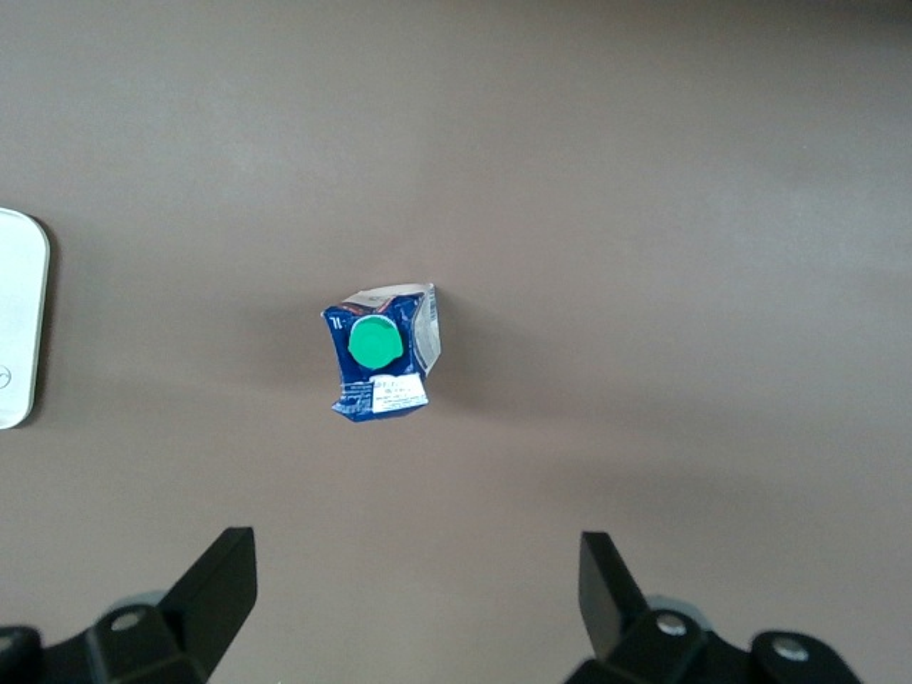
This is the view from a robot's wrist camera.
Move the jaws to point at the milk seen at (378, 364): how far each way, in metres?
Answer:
0.039 m to the left; 0.025 m up.
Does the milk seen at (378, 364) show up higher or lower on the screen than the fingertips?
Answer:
Higher.
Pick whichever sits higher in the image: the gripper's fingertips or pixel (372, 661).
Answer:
The gripper's fingertips.
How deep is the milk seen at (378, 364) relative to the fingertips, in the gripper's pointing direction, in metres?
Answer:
0.192 m.
